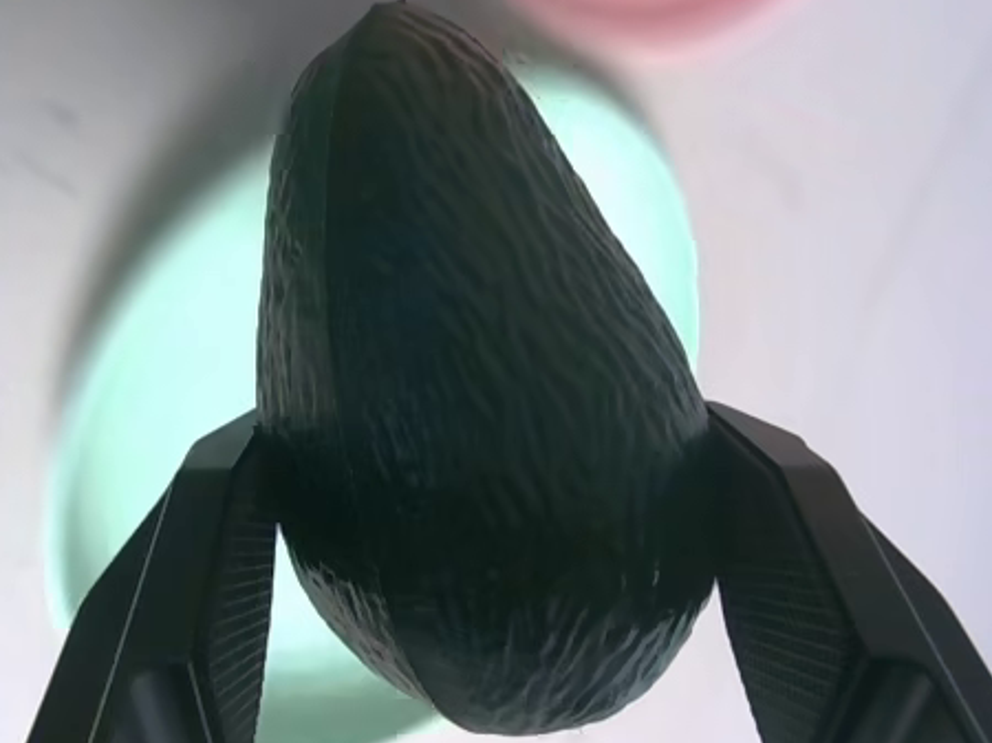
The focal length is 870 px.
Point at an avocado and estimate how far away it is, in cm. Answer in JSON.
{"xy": [479, 402], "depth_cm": 8.7}
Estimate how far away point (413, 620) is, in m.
0.092
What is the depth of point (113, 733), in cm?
7.1
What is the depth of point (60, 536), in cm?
18.3
